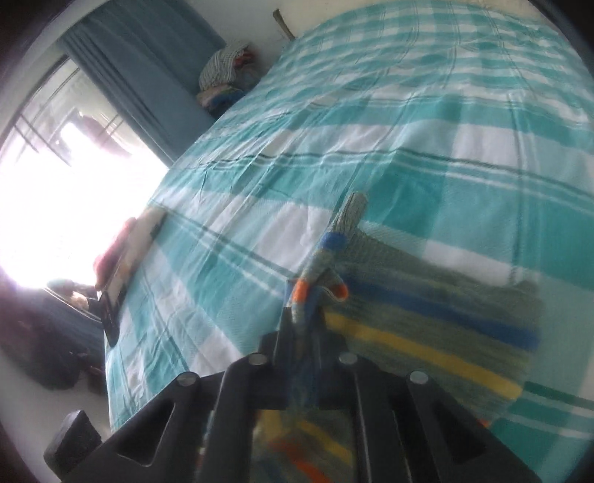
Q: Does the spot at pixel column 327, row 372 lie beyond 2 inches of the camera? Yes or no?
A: yes
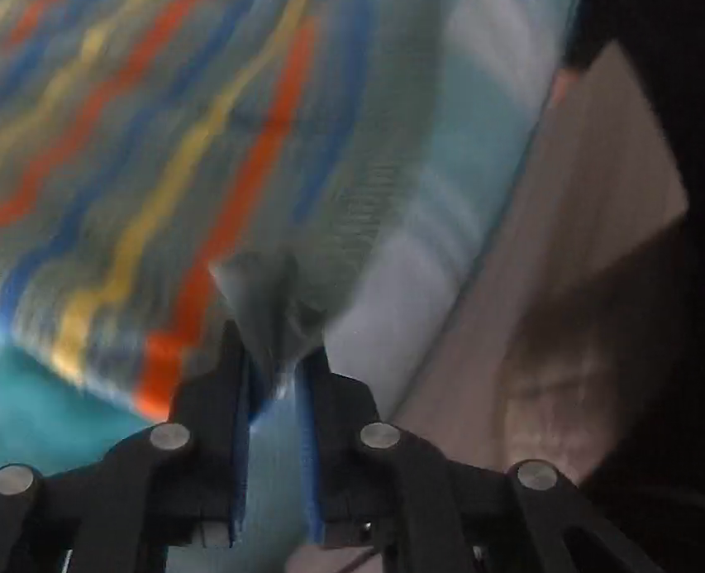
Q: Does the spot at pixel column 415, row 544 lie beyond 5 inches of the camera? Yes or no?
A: no
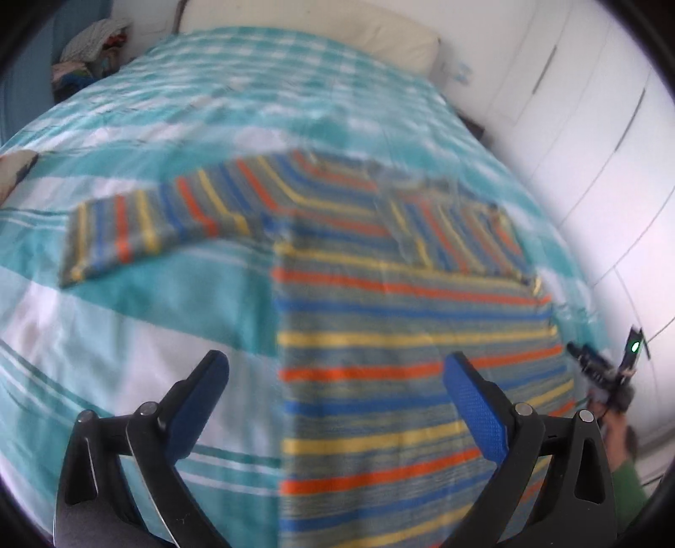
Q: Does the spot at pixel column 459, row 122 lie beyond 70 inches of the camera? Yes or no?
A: no
